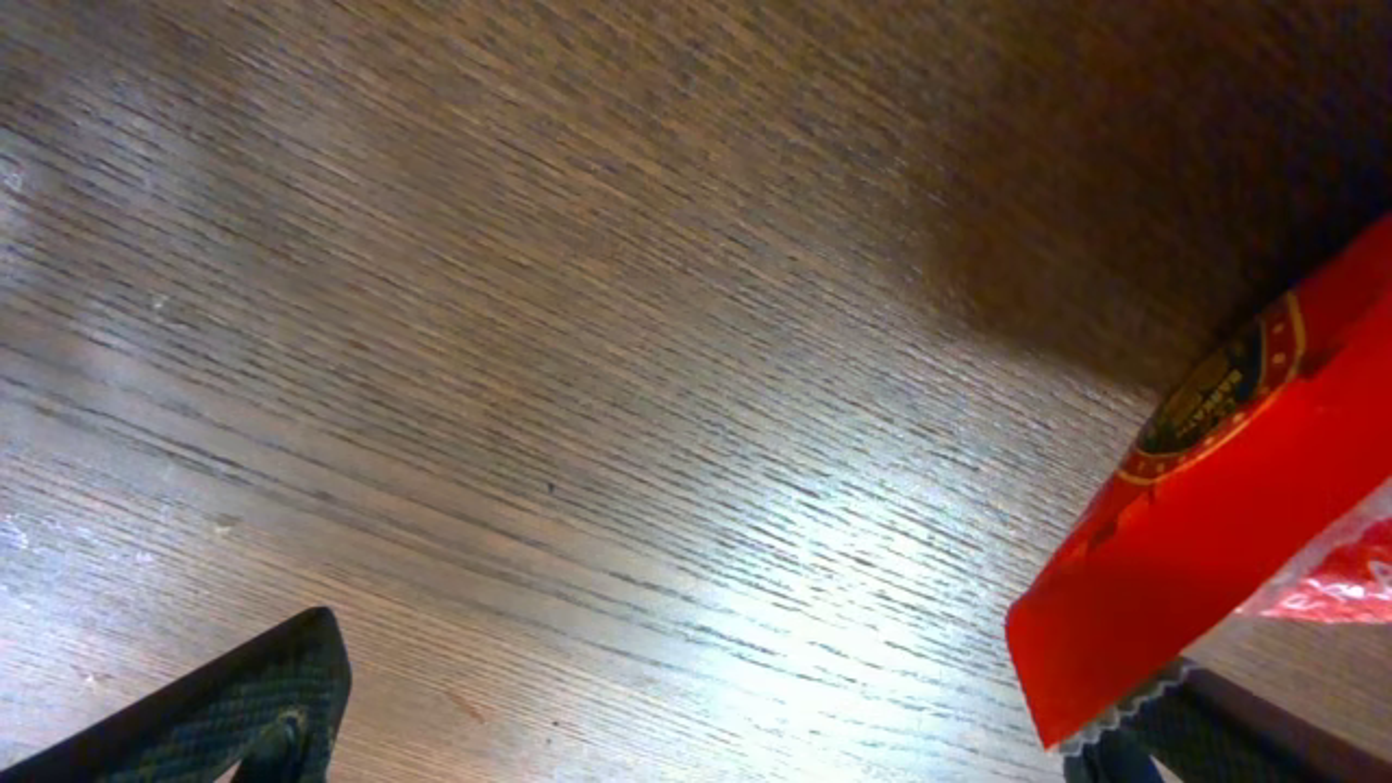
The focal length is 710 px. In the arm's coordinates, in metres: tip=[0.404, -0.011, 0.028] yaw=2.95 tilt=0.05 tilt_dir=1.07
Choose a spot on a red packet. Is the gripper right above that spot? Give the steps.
Red packet: at (1234, 523)
Where the gripper would land: (697, 478)
Offset right in the picture ≈ 0.056 m
Offset up in the picture ≈ 0.030 m, after correcting for the viewing angle (in raw pixels, the point is below the landing spot)
Picture right, in the arm's axes = (cos(yaw), sin(yaw)) = (cos(2.95), sin(2.95)) = (-0.982, 0.190)
Picture up, in the arm's axes = (-sin(yaw), cos(yaw)) = (-0.190, -0.982)
Move = offset right × picture right + offset up × picture up = 0.056 × (-0.982, 0.190) + 0.030 × (-0.190, -0.982) = (-0.061, -0.019) m
Goal = tip + move = (0.404, -0.011) + (-0.061, -0.019) = (0.343, -0.030) m
Length of the move = √((-0.061)² + (-0.019)²) = 0.064 m
Lined up (within 0.02 m)? 0.064 ≥ 0.02, so no
